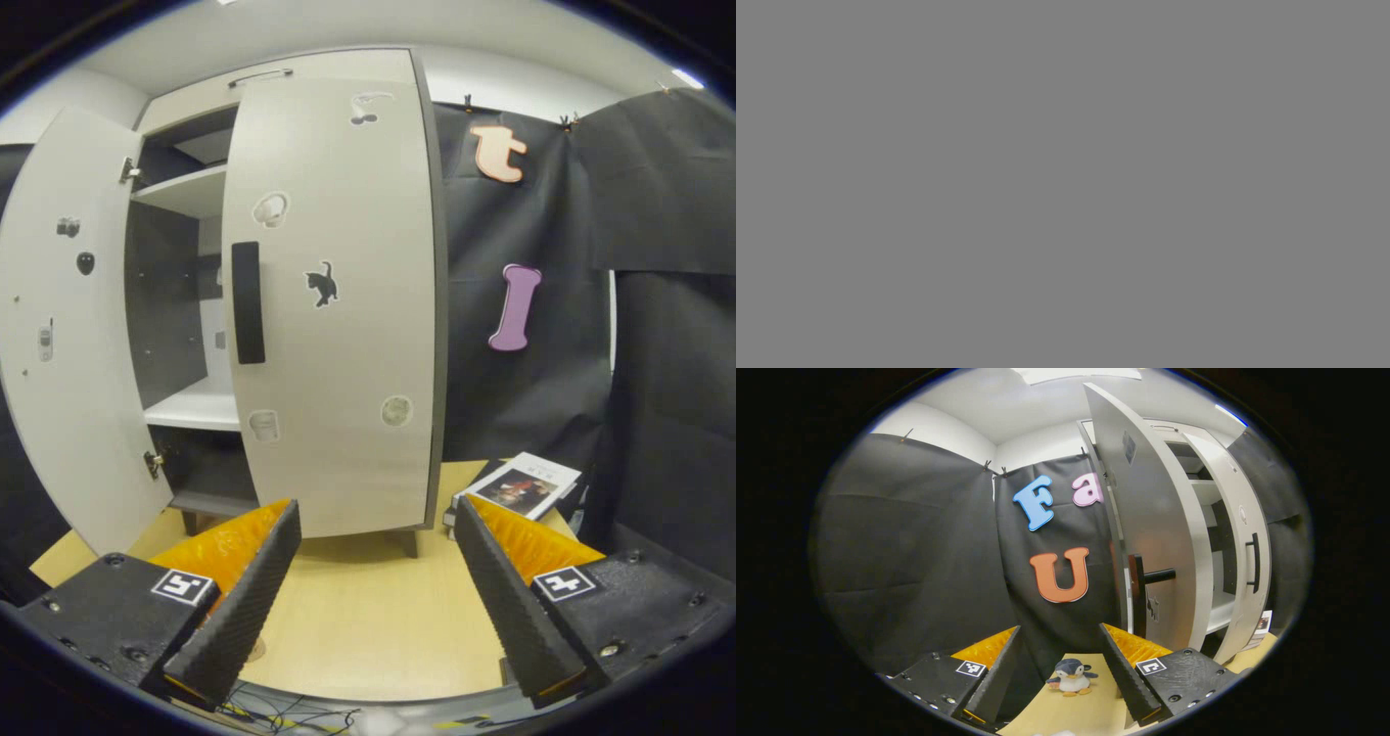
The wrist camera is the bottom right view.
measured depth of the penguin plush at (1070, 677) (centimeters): 45.5
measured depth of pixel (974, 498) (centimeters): 76.4
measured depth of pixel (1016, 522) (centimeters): 95.6
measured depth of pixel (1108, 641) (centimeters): 10.4
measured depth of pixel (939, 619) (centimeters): 47.2
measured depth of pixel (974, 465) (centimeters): 75.3
